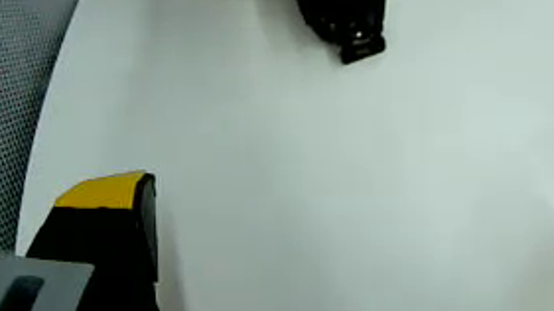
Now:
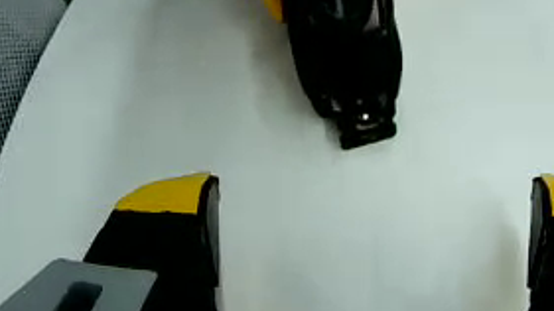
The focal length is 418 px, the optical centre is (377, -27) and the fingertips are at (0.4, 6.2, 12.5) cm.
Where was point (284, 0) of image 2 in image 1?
out of view
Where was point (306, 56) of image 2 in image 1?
out of view
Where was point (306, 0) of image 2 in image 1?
out of view
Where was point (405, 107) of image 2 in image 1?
[391, 32]
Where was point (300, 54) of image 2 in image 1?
out of view
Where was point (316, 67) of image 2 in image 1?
[314, 0]
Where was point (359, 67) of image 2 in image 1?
out of view
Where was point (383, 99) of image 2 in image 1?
[372, 19]
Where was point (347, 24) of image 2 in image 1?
out of view
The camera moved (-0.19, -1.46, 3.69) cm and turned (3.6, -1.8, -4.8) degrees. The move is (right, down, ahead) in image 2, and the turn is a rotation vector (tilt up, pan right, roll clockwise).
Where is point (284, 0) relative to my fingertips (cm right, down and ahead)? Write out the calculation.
In image 1: out of view, so can't triangulate
Depth ≈ 17.9 cm
Right of the camera = (x − centre x) × depth / focal length = (284 − 377) × 17.9 / 418 = -4.0 cm
Down from the camera = (y − centre y) × depth / focal length = (0 − (-27)) × 17.9 / 418 = 1.2 cm
Offset = (right, down, depth) − fingertips = (-4.0, 1.2, 17.9) − (0.4, 6.2, 12.5) = (-4.4, -5.0, 5.4) cm
Between the fingers? no
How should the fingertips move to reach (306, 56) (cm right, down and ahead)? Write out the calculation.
In image 1: out of view, so can't triangulate
Depth ≈ 16.8 cm
Right of the camera = (x − centre x) × depth / focal length = (306 − 377) × 16.8 / 418 = -2.9 cm
Down from the camera = (y − centre y) × depth / focal length = (56 − (-27)) × 16.8 / 418 = 3.3 cm
Offset = (right, down, depth) − fingertips = (-2.9, 3.3, 16.8) − (0.4, 6.2, 12.5) = (-3.3, -2.9, 4.3) cm
Between the fingers? no
